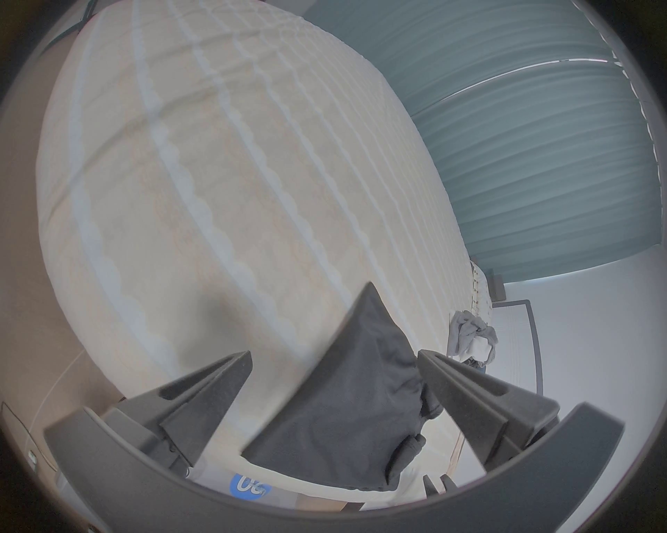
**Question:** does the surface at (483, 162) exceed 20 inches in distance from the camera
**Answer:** yes

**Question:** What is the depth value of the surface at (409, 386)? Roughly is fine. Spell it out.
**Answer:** nine inches

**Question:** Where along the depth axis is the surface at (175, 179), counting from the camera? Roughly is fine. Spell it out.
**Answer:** four inches

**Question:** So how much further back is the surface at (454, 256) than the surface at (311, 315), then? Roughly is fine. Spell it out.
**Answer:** twenty-two inches

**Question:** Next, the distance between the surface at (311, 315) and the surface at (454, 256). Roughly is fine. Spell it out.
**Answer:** thirty-two inches

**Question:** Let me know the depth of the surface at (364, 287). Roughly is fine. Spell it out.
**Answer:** nine inches

